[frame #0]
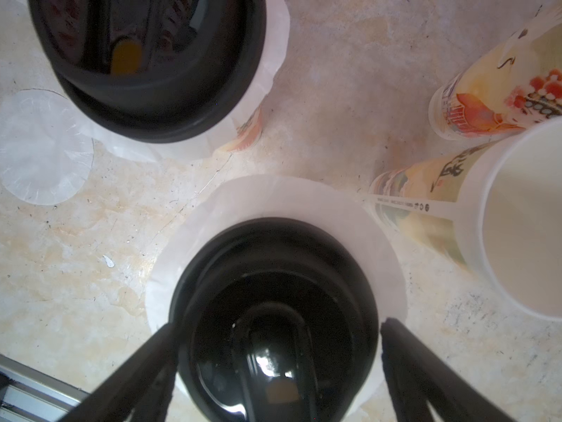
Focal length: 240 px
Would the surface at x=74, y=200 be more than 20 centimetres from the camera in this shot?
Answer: Yes
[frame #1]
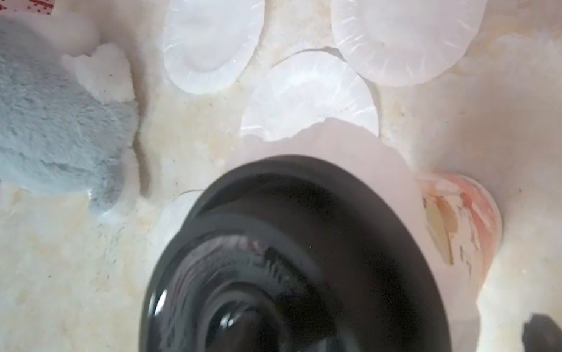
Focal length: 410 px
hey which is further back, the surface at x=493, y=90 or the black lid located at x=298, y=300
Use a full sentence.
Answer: Seen from the camera, of the surface at x=493, y=90 and the black lid located at x=298, y=300 the further one is the surface at x=493, y=90.
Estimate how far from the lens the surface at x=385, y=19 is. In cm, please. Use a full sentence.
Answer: From the lens, the surface at x=385, y=19 is about 27.6 centimetres away.
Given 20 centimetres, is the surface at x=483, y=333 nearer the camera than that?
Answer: No
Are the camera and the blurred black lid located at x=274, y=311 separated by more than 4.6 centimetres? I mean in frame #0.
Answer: Yes
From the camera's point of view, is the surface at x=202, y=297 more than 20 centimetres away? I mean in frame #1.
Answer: No
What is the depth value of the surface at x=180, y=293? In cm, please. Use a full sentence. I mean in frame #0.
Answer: The surface at x=180, y=293 lies at roughly 9.4 centimetres from the camera.
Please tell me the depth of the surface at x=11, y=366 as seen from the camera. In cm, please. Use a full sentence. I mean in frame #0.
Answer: The distance from the camera to the surface at x=11, y=366 is 28.7 centimetres.
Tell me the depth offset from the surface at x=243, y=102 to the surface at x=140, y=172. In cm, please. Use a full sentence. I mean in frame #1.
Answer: With the surface at x=243, y=102 set to zero depth, the surface at x=140, y=172 sits at 6.7 centimetres.
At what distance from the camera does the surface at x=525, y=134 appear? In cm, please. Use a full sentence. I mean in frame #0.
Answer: Seen from the camera, the surface at x=525, y=134 lies at a depth of 10.5 centimetres.
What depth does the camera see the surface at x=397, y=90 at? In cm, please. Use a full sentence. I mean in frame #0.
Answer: The distance from the camera to the surface at x=397, y=90 is 26.6 centimetres.
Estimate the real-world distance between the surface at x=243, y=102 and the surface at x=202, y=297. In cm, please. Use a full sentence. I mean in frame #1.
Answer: The vector from the surface at x=243, y=102 to the surface at x=202, y=297 has a length of 26.1 centimetres.
